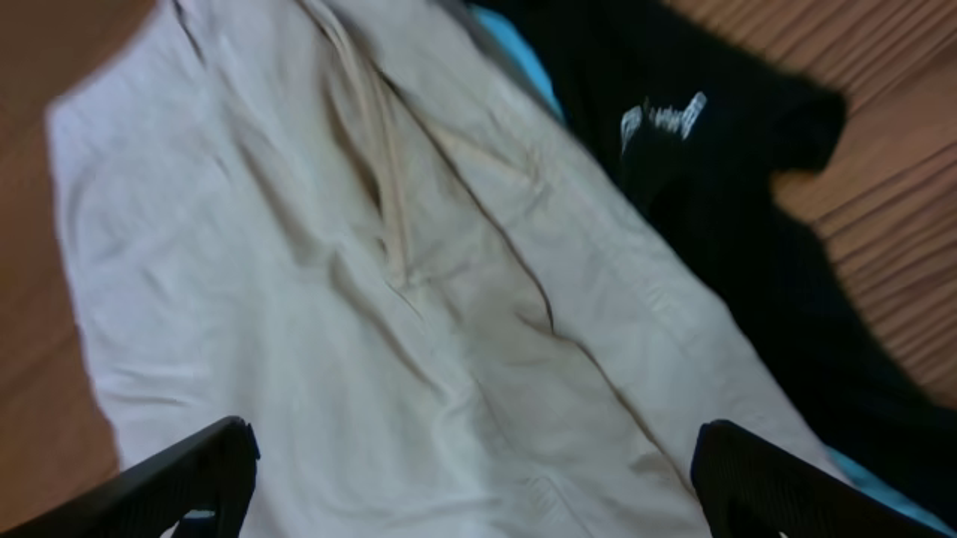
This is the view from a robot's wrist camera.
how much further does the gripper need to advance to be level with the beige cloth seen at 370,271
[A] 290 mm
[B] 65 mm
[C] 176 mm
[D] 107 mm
D
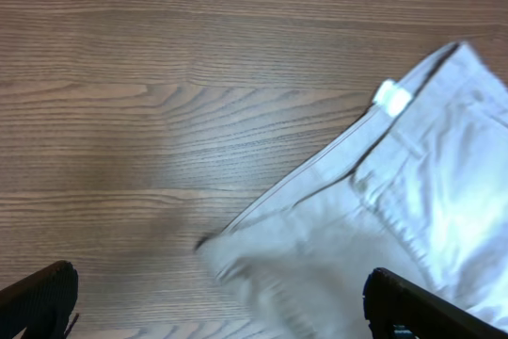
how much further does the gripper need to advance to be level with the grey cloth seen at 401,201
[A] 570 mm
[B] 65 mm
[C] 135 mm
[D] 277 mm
D
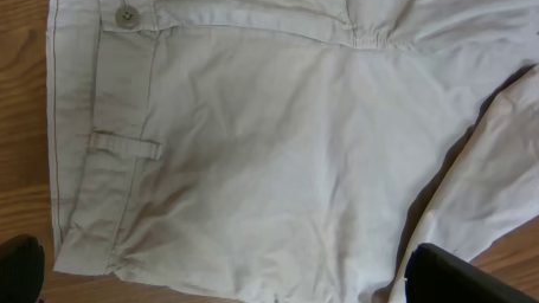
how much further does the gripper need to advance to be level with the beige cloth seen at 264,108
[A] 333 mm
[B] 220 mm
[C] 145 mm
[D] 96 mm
B
